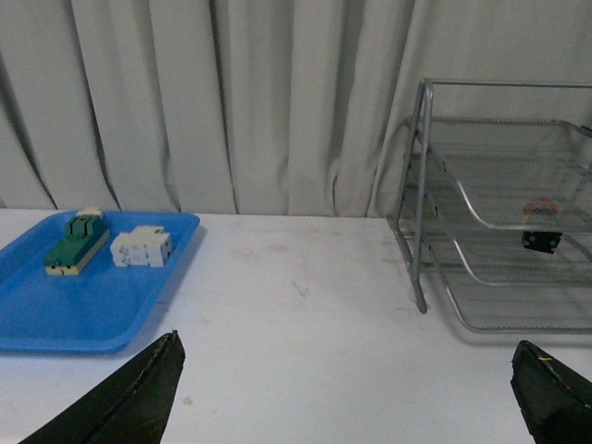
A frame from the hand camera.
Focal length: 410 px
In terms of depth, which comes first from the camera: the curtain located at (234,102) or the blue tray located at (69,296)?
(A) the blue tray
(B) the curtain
A

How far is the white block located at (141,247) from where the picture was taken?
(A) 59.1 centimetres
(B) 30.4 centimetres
A

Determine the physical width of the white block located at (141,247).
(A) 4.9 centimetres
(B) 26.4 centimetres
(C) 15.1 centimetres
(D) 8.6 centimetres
D

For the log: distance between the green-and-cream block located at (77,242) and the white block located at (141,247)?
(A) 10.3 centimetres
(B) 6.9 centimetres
A

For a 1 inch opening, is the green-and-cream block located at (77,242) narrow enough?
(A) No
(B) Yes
A

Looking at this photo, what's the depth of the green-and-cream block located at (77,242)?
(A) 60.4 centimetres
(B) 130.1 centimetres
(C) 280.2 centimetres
A

